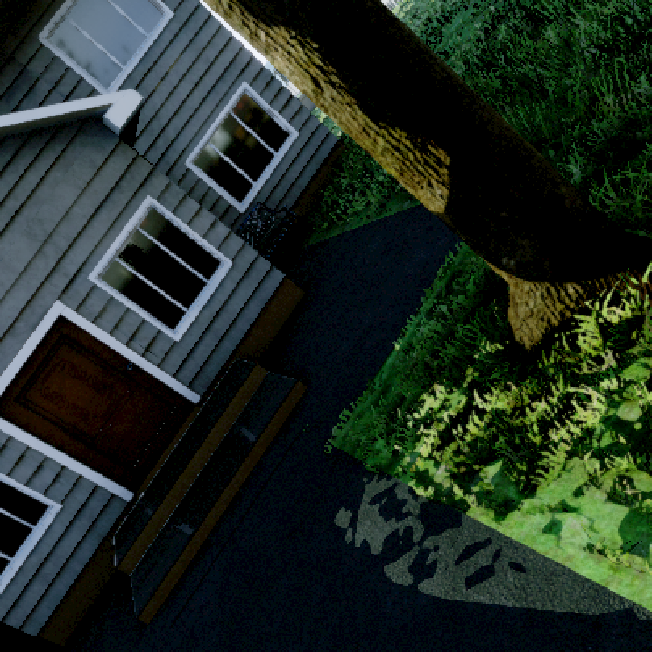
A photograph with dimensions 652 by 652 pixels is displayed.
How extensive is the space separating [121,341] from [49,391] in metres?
1.13

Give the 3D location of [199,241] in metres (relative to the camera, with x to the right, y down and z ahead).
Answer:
(-1.74, -1.12, 7.09)

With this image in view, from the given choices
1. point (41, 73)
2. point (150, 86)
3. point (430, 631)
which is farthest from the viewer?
point (150, 86)

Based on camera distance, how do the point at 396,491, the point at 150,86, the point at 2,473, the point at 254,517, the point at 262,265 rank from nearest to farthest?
the point at 396,491, the point at 254,517, the point at 2,473, the point at 262,265, the point at 150,86

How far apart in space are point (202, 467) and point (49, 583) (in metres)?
2.72

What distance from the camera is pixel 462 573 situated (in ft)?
8.63

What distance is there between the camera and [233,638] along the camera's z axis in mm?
3659

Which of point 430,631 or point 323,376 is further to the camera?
point 323,376

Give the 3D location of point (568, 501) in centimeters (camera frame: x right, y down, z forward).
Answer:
(116, 85, 252)

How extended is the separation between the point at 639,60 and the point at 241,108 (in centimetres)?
747

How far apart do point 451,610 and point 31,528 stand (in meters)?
5.90

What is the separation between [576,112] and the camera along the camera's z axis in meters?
4.50

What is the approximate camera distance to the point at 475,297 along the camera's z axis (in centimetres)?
427

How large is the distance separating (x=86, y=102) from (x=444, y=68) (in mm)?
5125

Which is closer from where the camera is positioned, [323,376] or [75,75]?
[323,376]

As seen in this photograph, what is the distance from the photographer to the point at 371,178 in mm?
8870

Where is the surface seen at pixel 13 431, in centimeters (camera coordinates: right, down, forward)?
(-394, 133, 605)

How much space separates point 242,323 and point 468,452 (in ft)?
15.7

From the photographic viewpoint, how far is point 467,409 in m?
3.47

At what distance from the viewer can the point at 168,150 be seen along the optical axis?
983cm

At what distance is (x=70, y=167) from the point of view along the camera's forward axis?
21.1 ft

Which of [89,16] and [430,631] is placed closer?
[430,631]

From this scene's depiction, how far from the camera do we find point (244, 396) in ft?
20.8
